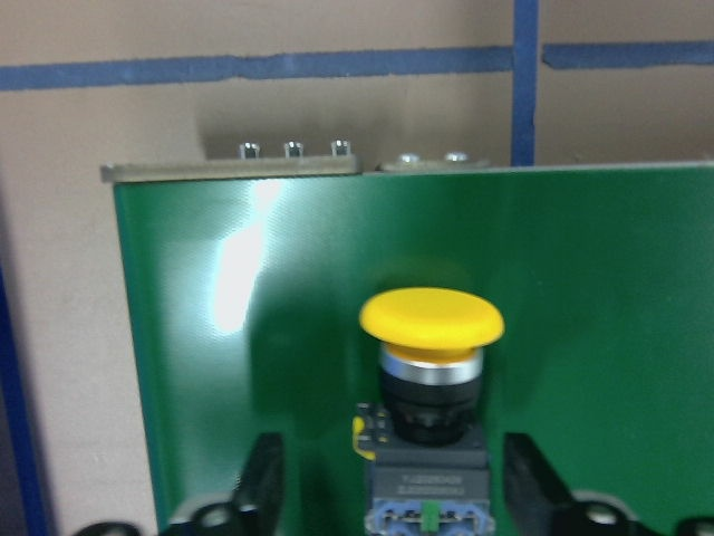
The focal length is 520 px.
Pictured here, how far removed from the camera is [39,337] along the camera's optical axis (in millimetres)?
243

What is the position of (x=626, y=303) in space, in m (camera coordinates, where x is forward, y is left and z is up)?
(0.166, -0.086, -0.011)

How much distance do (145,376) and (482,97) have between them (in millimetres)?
172

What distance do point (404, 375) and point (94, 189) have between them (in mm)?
165

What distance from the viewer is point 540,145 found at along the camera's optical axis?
22.3 centimetres

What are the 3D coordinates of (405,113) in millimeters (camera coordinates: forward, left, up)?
(221, -20, 67)

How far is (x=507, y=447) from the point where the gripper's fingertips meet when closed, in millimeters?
33

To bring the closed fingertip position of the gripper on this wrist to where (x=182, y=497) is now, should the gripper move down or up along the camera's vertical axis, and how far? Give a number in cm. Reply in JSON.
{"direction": "down", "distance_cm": 2.2}

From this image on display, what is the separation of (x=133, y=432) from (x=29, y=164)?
5.22 inches

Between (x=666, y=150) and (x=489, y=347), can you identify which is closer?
(x=489, y=347)

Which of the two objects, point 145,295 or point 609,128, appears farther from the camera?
point 609,128

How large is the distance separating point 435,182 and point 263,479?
0.096m

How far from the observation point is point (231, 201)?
0.160 meters

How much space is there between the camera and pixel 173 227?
162mm

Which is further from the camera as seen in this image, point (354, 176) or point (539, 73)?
point (539, 73)

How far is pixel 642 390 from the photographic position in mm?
172

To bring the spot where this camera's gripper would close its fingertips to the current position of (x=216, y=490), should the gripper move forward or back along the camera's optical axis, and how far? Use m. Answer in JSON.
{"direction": "forward", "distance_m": 0.020}

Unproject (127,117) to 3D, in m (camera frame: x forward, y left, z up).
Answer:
(0.223, 0.100, 0.066)

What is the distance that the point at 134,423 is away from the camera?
0.250 m

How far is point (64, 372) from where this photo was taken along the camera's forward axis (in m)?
0.246

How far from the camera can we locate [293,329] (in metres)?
0.169

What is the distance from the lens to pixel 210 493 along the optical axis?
0.593ft

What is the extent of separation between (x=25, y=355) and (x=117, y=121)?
12.0 cm

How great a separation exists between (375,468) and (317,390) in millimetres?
32

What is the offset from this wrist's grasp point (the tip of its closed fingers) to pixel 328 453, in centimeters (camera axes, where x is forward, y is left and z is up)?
(1.7, 2.3, -0.5)
